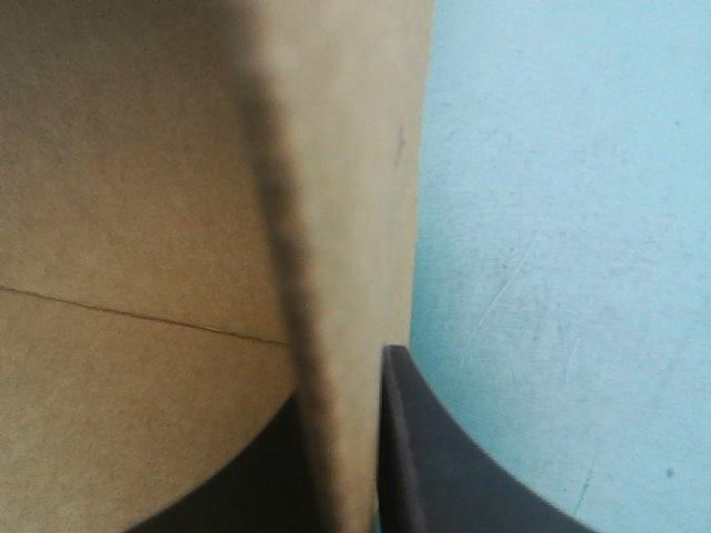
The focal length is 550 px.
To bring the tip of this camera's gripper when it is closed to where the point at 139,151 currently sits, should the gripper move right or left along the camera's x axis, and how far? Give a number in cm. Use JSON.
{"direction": "left", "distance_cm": 7.6}

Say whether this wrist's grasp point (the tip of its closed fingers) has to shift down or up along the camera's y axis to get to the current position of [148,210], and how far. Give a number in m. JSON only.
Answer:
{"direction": "up", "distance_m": 0.043}

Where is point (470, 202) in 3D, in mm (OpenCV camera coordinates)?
(64, -21, 301)

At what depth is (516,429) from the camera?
0.27m

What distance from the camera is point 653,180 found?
0.29 m

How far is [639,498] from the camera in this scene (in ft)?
0.83

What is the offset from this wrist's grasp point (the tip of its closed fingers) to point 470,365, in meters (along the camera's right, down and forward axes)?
(0.058, 0.032, 0.157)

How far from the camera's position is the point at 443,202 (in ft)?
0.99

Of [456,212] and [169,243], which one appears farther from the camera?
[456,212]

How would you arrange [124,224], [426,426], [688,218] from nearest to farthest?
1. [426,426]
2. [124,224]
3. [688,218]

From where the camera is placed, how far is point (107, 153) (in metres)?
0.19

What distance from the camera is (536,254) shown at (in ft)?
0.95

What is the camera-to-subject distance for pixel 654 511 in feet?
0.82

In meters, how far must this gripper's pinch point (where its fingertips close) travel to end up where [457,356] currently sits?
0.17

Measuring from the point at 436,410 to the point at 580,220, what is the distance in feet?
0.74

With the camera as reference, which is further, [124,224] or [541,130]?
[541,130]

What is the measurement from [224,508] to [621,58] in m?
0.32

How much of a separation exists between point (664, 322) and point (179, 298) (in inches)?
8.96

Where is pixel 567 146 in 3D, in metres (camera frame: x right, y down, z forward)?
(0.116, -0.052, 0.301)

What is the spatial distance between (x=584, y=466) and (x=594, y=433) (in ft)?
0.05

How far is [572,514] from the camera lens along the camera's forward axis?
0.26m

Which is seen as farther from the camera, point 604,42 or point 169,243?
point 604,42

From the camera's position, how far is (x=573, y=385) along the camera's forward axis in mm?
270

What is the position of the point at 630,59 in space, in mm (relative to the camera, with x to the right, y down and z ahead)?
(153, -101, 308)

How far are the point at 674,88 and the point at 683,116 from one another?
17 mm

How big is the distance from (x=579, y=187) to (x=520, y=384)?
10.9 centimetres

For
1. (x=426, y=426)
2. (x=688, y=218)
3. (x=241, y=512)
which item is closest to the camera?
(x=241, y=512)
